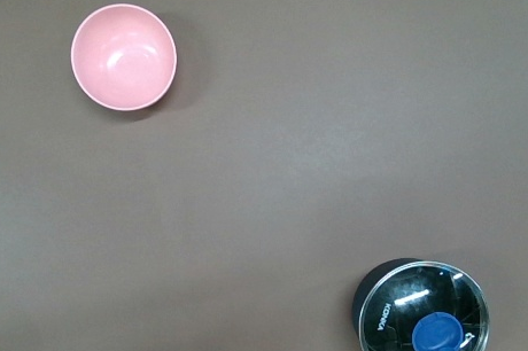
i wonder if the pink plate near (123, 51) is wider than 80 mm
yes
